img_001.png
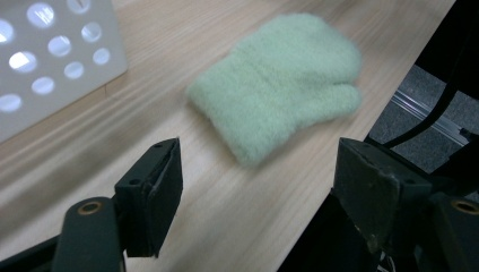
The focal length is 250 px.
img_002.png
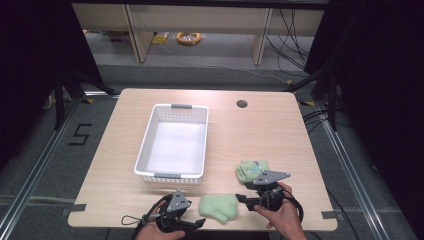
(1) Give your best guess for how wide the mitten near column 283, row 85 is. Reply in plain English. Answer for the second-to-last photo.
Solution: Edge to edge, the mitten near column 283, row 85 spans 7cm.
